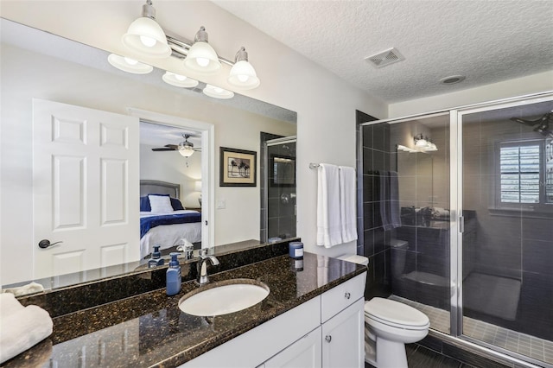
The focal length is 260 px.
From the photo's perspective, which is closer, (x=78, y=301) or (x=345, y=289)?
(x=78, y=301)

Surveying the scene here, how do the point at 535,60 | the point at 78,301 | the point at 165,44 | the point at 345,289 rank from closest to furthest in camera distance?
the point at 78,301 → the point at 165,44 → the point at 345,289 → the point at 535,60

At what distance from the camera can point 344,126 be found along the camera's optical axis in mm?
2445

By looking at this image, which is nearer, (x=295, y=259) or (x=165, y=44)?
(x=165, y=44)

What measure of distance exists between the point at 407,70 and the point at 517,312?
216 cm

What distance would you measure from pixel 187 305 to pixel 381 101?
290cm

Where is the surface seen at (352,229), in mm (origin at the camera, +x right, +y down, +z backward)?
(678, 402, -2334)

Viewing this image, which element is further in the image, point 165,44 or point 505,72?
point 505,72

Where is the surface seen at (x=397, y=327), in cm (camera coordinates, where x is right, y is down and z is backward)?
(81, 96, -176)

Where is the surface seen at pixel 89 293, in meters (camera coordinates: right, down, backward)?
(-0.71, 0.42, -1.01)

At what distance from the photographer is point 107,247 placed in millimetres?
1102

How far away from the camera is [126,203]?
1147 mm

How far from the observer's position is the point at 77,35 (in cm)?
102

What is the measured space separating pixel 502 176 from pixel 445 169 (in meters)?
0.39

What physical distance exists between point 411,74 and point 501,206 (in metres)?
1.32

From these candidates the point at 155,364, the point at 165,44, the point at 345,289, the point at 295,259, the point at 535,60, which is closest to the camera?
the point at 155,364

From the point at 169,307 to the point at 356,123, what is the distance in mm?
2285

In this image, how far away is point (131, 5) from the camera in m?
1.15

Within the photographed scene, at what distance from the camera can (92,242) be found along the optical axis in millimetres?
1066

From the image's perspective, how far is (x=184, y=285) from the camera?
4.04ft

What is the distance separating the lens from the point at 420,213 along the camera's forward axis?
2.51 meters

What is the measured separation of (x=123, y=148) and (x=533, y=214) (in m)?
2.78

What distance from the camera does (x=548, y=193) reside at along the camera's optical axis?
194cm
